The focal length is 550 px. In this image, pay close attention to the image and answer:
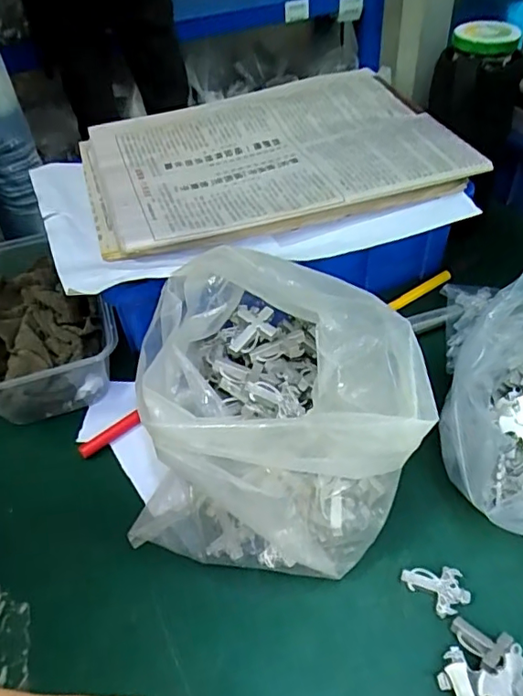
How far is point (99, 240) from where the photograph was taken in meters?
0.369

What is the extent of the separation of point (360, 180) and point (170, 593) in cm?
28.9

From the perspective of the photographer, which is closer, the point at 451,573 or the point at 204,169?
the point at 451,573

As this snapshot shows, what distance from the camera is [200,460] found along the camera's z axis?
27.2 centimetres

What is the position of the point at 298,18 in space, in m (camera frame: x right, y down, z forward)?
(0.103, -0.919, 1.526)

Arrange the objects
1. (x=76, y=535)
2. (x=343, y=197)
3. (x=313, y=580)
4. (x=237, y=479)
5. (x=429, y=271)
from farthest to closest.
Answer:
1. (x=429, y=271)
2. (x=343, y=197)
3. (x=76, y=535)
4. (x=313, y=580)
5. (x=237, y=479)

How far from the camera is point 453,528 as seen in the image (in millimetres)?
315

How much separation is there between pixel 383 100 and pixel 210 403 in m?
0.329

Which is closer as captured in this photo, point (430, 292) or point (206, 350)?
point (206, 350)

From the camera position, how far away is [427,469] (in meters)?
0.327

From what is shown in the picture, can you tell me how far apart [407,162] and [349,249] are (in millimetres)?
87

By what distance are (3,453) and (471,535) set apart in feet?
0.969

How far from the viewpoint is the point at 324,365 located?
0.258 meters

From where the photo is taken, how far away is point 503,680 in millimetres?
247

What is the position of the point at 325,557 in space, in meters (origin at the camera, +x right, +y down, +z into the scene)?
(0.034, 0.110, 0.288)

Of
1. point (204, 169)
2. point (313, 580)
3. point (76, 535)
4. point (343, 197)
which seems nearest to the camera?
point (313, 580)

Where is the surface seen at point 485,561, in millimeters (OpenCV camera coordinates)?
(124, 118, 303)

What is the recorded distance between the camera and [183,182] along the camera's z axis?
0.401 meters

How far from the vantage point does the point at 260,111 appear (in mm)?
455

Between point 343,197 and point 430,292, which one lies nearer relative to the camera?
point 343,197

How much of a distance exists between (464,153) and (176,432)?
11.71 inches

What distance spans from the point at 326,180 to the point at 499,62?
0.506 feet

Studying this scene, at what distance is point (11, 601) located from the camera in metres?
0.301
